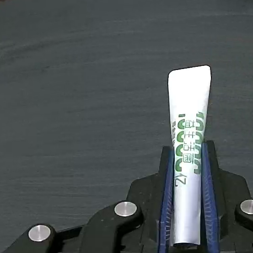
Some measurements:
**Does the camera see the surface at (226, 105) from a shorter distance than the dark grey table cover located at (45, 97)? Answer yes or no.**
yes

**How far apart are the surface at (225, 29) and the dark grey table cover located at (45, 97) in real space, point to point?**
roughly 193 mm

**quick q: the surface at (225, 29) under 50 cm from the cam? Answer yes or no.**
yes

